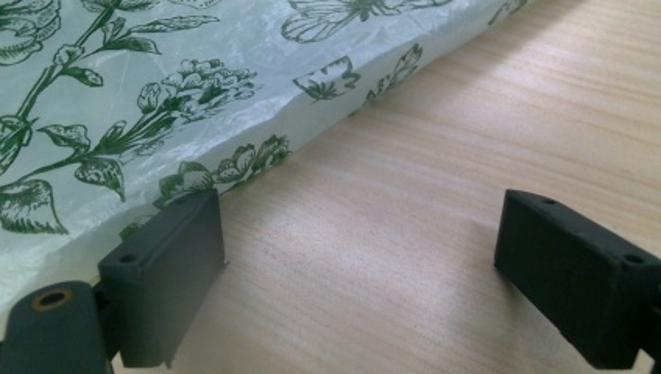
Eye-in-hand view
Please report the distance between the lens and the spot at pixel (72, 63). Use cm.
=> 12.3 centimeters.
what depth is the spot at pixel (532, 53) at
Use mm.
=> 160 millimeters, roughly.
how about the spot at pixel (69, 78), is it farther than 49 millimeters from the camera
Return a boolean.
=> True
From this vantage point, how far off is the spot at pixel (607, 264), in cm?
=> Its depth is about 6.5 centimeters.
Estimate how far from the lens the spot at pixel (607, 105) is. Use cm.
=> About 14.6 centimeters from the camera.
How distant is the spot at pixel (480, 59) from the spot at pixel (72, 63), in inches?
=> I'd say 6.7 inches.
